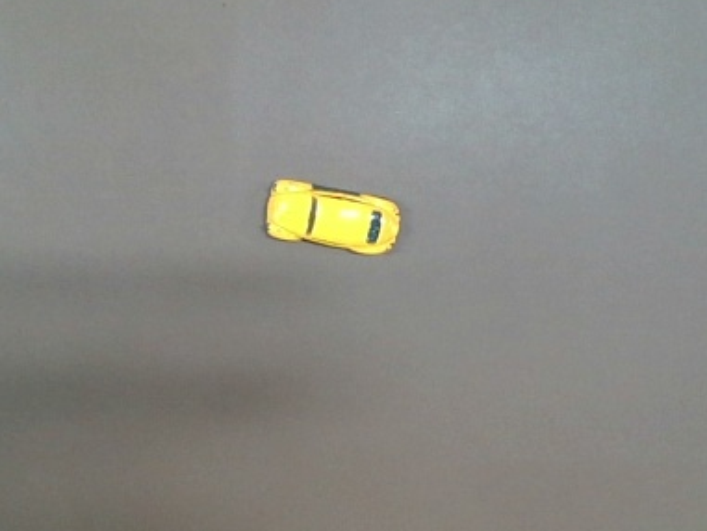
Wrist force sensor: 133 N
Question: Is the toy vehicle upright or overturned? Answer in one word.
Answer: Upright

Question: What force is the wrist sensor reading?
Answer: The wrist sensor is reading 133 N.

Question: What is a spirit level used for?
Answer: A spirit level is used to check whether a surface is perfectly horizontal or vertical.

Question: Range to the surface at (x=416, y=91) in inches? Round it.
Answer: Somewhere near 23 inches.

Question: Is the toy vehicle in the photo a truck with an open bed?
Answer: No, it's a rounded car.

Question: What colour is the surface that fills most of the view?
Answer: The surface is grey.

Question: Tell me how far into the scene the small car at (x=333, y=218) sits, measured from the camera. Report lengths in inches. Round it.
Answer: Its depth is about 23 inches.

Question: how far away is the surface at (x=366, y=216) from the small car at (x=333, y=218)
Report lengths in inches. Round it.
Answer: That's roughly 1 inch.

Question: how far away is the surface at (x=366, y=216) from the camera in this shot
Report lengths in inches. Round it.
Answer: The surface at (x=366, y=216) sits about 23 inches away.

